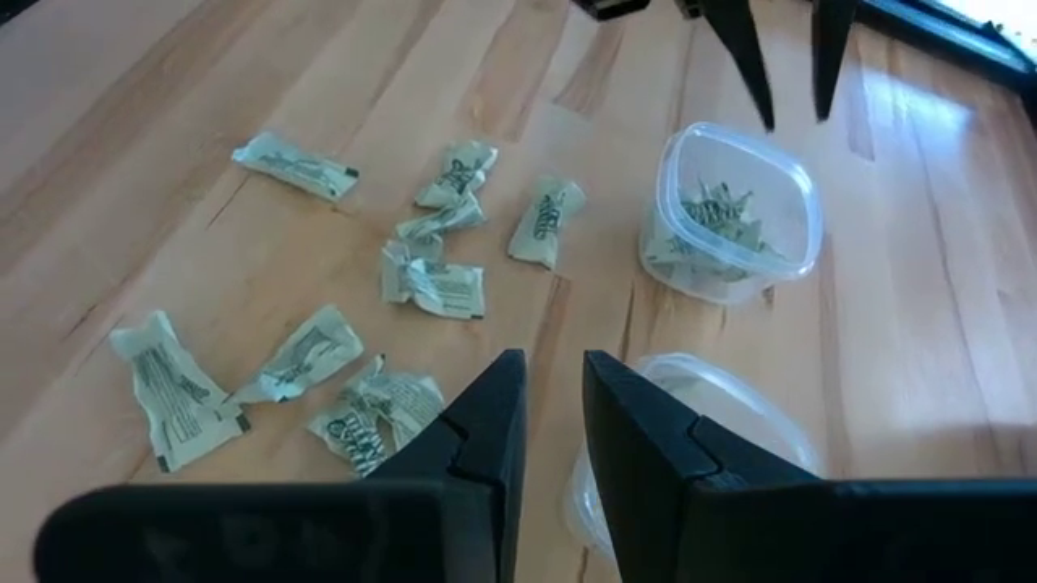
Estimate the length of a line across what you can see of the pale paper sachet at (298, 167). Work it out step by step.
Real size ≈ 5.9 cm
Edge pixels: (246, 144), (348, 189)
Size in the image = √((348 − 246)² + (189 − 144)²) = 111 px
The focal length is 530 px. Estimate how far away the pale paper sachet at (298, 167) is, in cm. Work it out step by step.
Distance = focal length × real size ÷ size in the image = 530 × 5.9 ÷ 111 = 28.2 cm
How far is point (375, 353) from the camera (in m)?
0.241
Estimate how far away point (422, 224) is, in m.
0.265
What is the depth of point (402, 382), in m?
0.224
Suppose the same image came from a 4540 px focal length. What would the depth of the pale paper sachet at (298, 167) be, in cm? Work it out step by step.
Distance = focal length × real size ÷ size in the image = 4540 × 5.9 ÷ 111 = 241.3 cm
